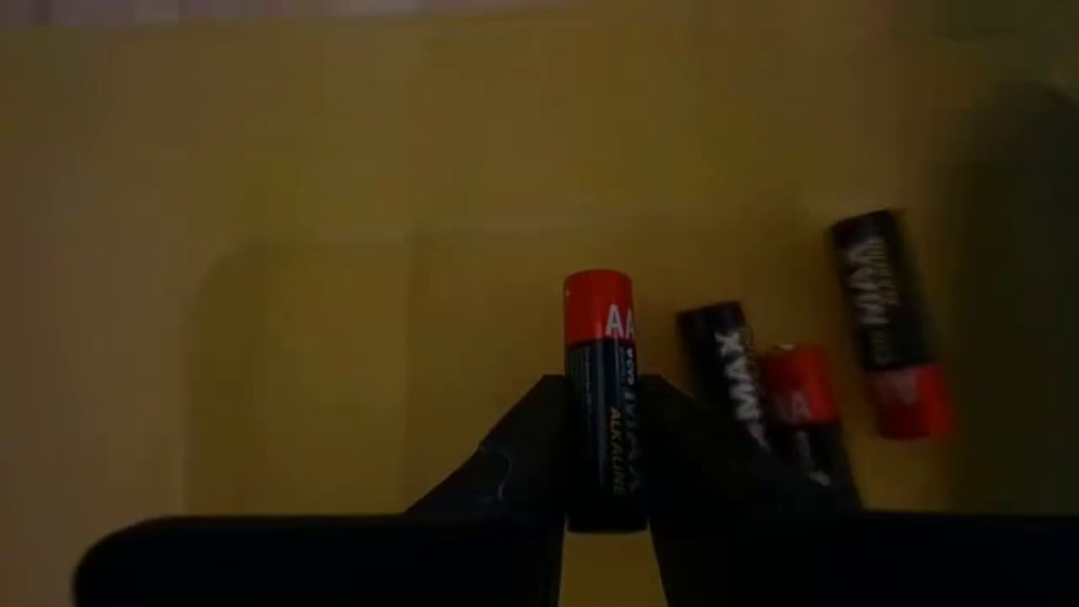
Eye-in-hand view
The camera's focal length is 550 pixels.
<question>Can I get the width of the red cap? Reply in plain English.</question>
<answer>Best guess: 0.5 in.</answer>
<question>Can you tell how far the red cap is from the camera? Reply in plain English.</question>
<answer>Depth: 3.7 in.</answer>
